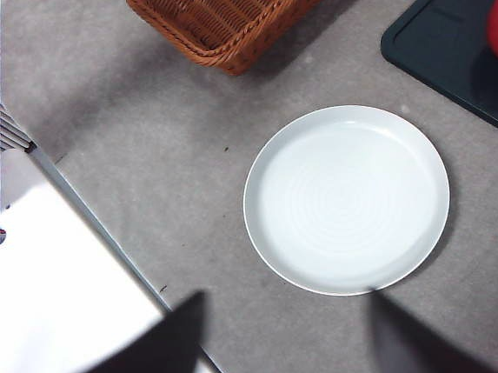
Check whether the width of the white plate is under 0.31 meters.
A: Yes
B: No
A
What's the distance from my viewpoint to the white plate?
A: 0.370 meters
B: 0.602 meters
A
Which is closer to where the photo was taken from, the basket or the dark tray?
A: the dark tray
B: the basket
A
